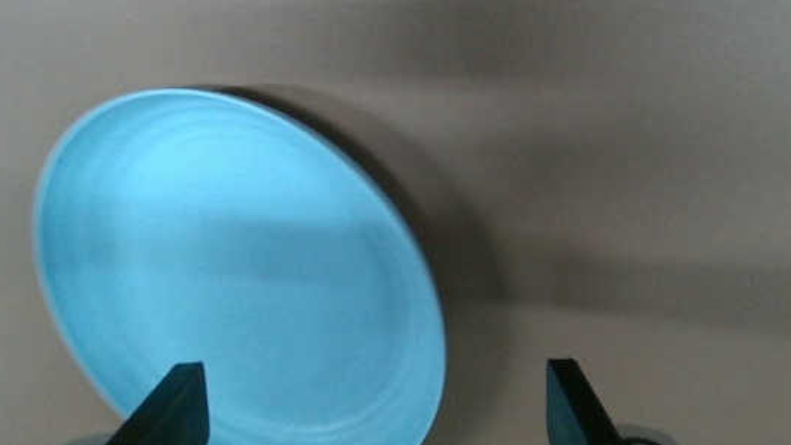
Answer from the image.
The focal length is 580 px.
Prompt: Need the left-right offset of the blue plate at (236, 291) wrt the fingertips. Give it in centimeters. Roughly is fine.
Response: 7 centimeters left

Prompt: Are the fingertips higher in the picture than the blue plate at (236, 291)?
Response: no

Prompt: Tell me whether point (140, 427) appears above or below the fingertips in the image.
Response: below

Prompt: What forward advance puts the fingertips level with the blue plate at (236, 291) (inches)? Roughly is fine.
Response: 4 inches

